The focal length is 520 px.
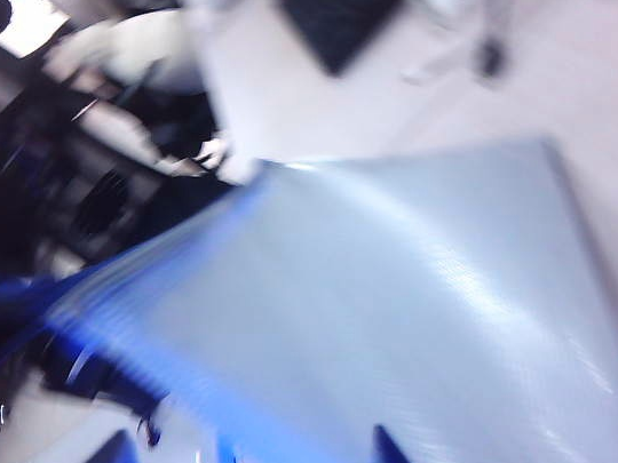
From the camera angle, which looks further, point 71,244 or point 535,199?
point 71,244

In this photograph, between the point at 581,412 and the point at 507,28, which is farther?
the point at 507,28

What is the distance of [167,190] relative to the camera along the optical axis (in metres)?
1.858

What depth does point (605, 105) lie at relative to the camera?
0.373 meters

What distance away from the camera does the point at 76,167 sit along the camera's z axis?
74.10 inches

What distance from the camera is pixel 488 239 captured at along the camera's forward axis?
0.385m

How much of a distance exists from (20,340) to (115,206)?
176.8cm

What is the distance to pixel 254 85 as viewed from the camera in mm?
868

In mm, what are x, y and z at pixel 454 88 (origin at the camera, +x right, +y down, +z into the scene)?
(139, -137, 500)

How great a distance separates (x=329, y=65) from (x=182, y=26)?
1.331 m

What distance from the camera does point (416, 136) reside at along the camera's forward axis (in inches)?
19.86

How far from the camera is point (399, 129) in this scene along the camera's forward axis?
0.527 meters

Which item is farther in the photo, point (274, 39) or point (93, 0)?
point (93, 0)

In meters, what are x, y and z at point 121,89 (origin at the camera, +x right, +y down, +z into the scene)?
(-0.711, -0.539, 1.982)

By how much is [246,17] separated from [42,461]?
0.870 metres

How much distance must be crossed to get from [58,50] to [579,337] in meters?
2.183

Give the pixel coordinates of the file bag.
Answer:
(414, 301)

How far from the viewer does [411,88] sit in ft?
1.798
